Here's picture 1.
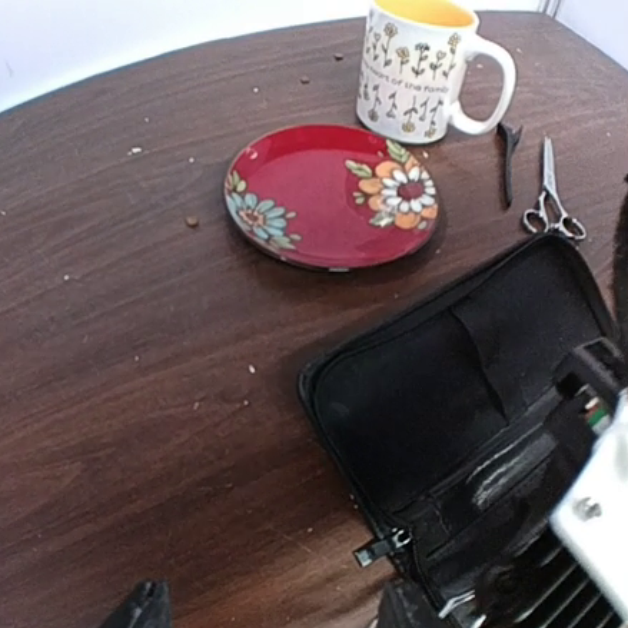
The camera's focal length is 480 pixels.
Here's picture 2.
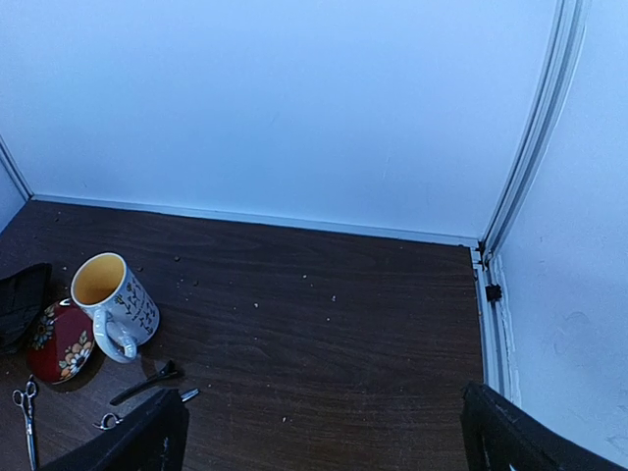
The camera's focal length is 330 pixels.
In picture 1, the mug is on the right.
